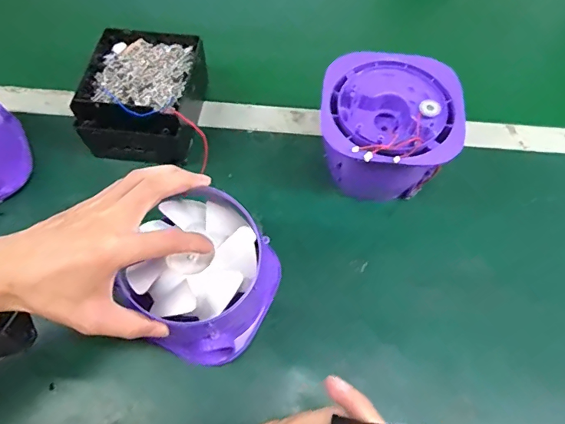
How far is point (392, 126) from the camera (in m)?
0.42
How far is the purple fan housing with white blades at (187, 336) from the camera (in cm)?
39.4
